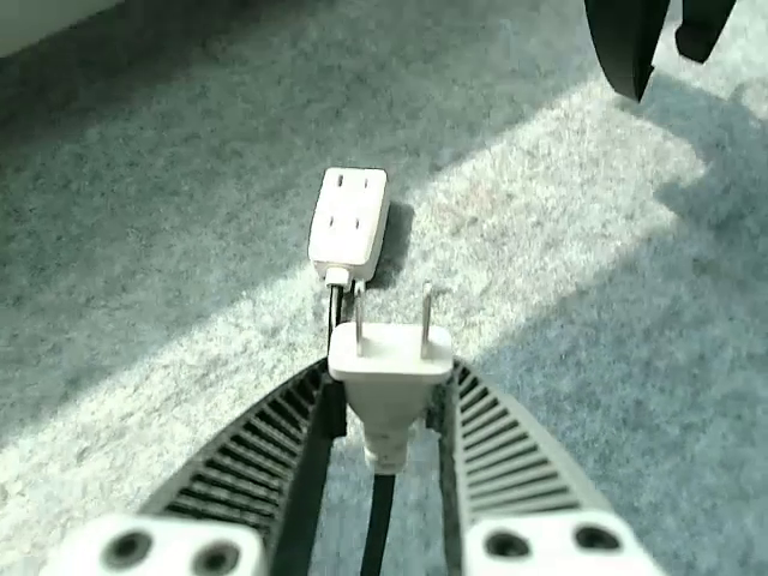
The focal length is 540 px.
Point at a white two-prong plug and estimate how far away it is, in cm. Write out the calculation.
Position in the image: (388, 365)
Endpoints: (337, 379), (445, 379)
Span in pixels = 445 - 337 = 108 px
Real span: about 2.3 cm
Distance = focal length * real span / span in pixels = 540 * 2.3 / 108 = 11.5 cm
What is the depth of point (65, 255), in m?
0.273
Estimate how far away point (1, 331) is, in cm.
25.2
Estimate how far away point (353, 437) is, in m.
0.212
